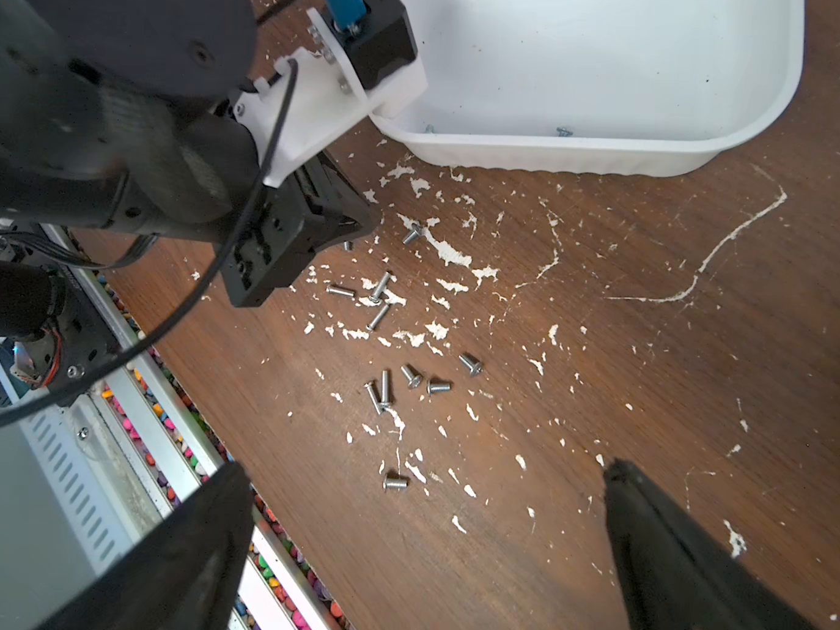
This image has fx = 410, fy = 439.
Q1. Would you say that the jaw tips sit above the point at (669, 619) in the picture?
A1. Yes.

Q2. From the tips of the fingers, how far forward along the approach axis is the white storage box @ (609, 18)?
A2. Approx. 280 mm.

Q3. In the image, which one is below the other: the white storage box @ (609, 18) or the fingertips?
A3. The fingertips.

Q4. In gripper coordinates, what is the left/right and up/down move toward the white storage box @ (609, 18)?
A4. Right: 134 mm, up: 98 mm.

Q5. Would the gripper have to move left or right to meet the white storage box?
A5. Right.

